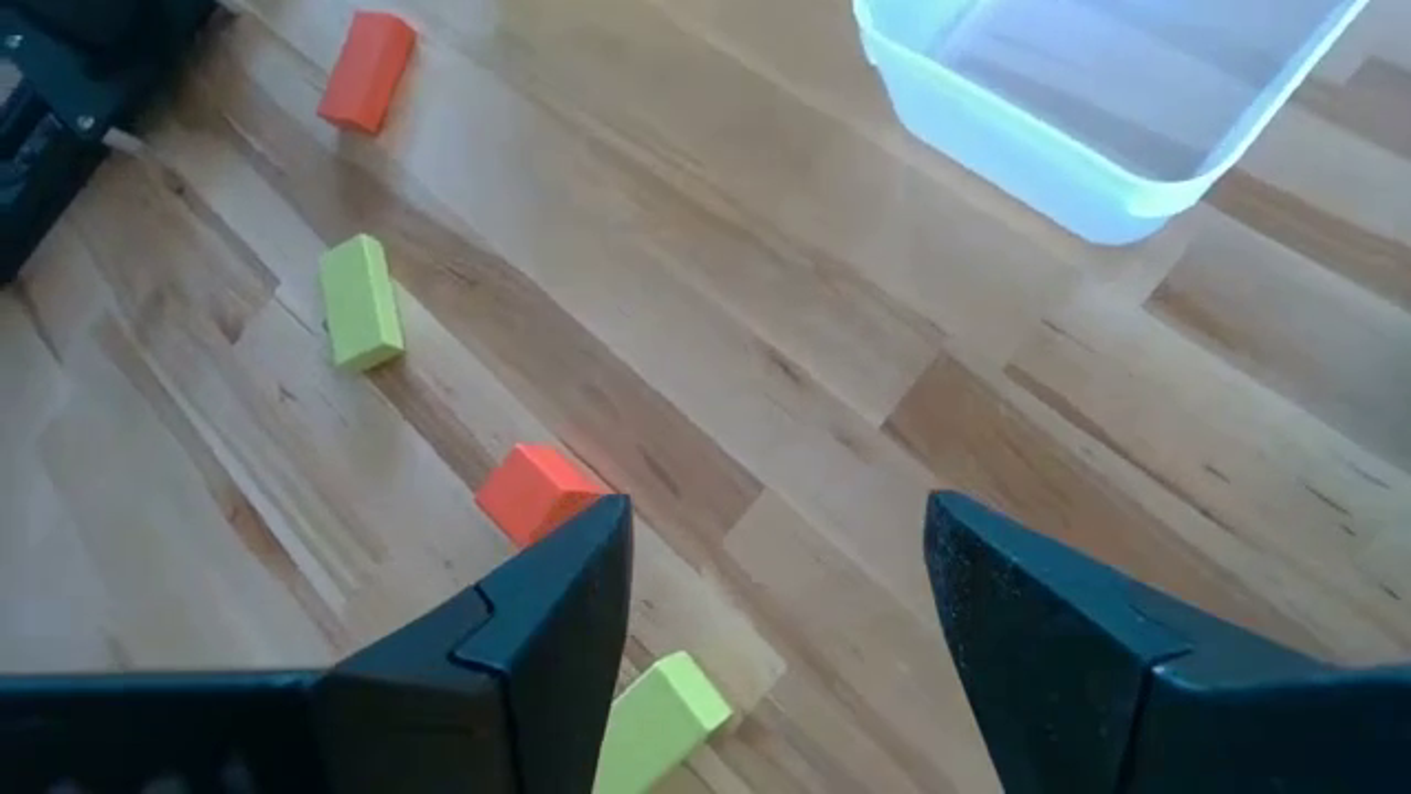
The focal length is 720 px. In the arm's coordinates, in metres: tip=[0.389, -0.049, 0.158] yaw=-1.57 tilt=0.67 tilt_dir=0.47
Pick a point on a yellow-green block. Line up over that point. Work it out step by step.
Yellow-green block: pixel (662, 717)
Going straight down, the gripper lands at: (899, 546)
Error right in the picture ≈ -0.079 m
Error up in the picture ≈ -0.059 m
Picture right, in the arm's axes = (cos(yaw), sin(yaw)) = (cos(-1.57), sin(-1.57)) = (0.001, -1.000)
Picture up, in the arm's axes = (-sin(yaw), cos(yaw)) = (1.000, 0.001)
Move = error right × picture right + error up × picture up = -0.079 × (0.001, -1.000) + (-0.059) × (1.000, 0.001) = (-0.059, 0.079) m
Goal = tip + move = (0.389, -0.049) + (-0.059, 0.079) = (0.330, 0.030) m
Distance to move = √((-0.059)² + 0.079²) = 0.099 m
Lined up to begin with (within 0.02 m)? 0.099 ≥ 0.02, so no
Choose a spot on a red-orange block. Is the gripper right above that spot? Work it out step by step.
Red-orange block: pixel (536, 490)
Going straight down, the gripper lands at: (899, 546)
Error right in the picture ≈ -0.131 m
Error up in the picture ≈ 0.021 m
Picture right, in the arm's axes = (cos(yaw), sin(yaw)) = (cos(-1.57), sin(-1.57)) = (0.001, -1.000)
Picture up, in the arm's axes = (-sin(yaw), cos(yaw)) = (1.000, 0.001)
Move = error right × picture right + error up × picture up = -0.131 × (0.001, -1.000) + 0.021 × (1.000, 0.001) = (0.021, 0.131) m
Goal = tip + move = (0.389, -0.049) + (0.021, 0.131) = (0.410, 0.082) m
Distance to move = √(0.021² + 0.131²) = 0.133 m
Lined up (within 0.02 m)? 0.133 ≥ 0.02, so no
